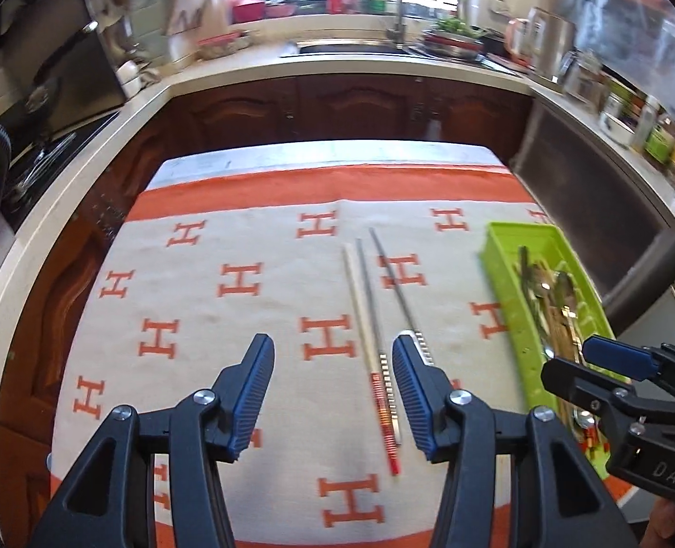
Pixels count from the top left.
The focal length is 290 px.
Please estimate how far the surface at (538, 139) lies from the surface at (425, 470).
Approximately 41.8 inches.
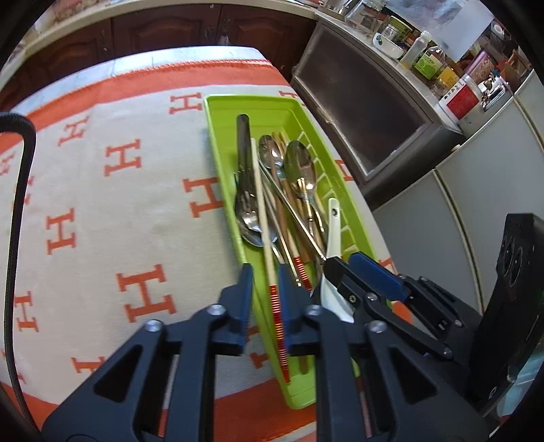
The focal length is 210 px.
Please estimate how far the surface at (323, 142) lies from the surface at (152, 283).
Approximately 9.2 inches.
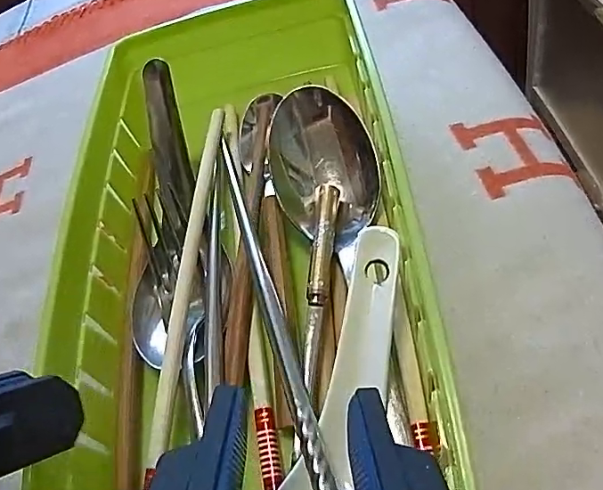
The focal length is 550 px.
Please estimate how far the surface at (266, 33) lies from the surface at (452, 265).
Approximately 6.5 inches.
